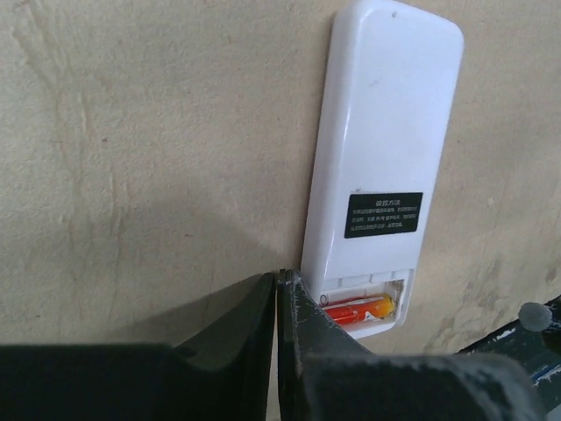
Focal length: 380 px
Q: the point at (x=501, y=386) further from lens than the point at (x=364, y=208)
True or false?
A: false
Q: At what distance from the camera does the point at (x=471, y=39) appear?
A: 0.163m
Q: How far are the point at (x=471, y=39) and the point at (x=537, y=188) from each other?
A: 0.110m
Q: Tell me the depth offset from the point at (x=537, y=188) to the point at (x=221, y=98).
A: -0.095m
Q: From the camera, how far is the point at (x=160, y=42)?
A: 0.112m
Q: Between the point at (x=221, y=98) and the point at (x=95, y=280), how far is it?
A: 0.071m
